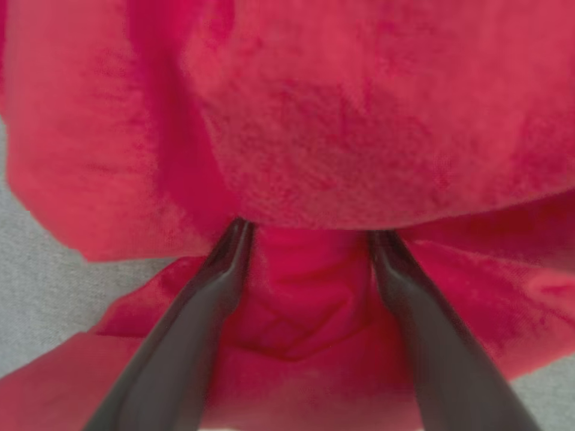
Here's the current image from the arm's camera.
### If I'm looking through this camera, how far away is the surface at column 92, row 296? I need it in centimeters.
11.1 cm

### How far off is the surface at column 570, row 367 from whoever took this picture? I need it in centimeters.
9.2 cm

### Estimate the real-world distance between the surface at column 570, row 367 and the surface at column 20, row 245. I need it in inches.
8.0 in

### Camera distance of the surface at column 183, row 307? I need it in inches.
2.7 in

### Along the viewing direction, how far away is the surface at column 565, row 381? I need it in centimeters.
9.4 cm

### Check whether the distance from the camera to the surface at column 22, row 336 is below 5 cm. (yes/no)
no

